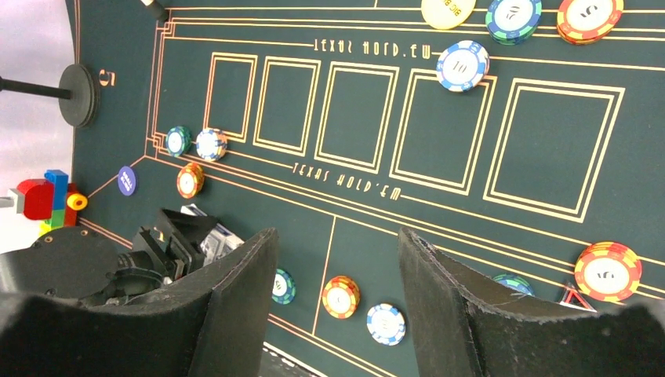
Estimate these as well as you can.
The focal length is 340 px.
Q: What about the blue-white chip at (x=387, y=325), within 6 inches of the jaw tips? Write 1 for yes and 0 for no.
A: 0
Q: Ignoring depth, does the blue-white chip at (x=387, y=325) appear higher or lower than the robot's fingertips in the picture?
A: lower
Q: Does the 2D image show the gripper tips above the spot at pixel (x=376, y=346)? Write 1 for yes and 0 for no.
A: 1
